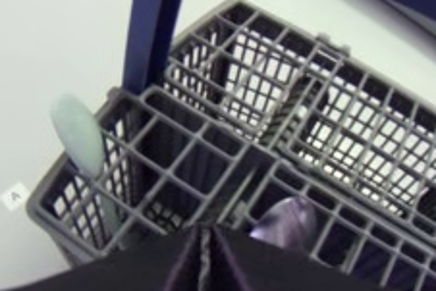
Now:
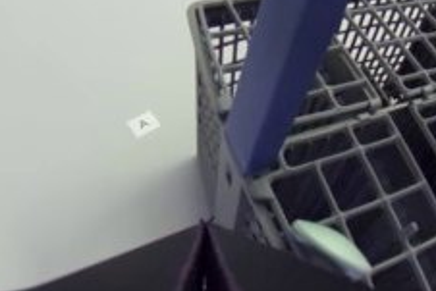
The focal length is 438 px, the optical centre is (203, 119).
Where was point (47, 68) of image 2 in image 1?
out of view
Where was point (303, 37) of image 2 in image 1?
moved
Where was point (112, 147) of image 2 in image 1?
out of view
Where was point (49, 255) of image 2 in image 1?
out of view
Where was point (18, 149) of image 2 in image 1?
out of view
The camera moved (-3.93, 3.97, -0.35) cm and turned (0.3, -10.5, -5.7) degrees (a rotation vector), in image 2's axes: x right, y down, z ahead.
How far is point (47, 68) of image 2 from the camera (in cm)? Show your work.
Same point in image 1: out of view, so can't triangulate
Depth by eye ≈ 31.5 cm
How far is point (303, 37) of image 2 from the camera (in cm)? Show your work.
Same point in image 1: it moved, so can't triangulate
Depth by eye ≈ 10.1 cm
